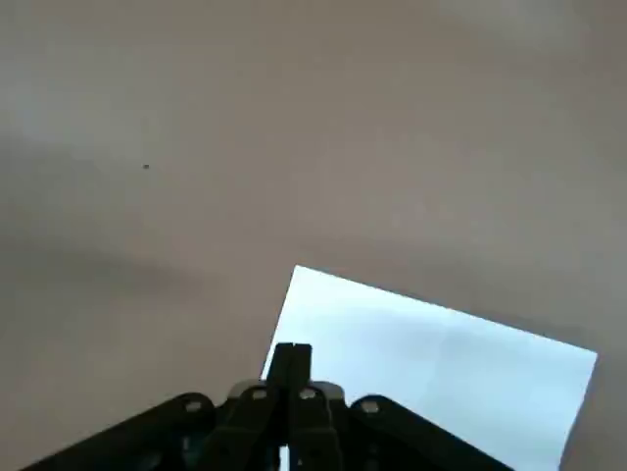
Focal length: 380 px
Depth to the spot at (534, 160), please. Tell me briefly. The camera is 33.0cm from the spot at (534, 160).
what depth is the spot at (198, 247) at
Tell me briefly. 29.8cm from the camera.
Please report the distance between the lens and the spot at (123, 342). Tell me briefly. Estimated at 29.8cm.
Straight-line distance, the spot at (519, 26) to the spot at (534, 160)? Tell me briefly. Just about 11.1cm.
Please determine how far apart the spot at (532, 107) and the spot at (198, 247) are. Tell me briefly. I'd say 30.4cm.
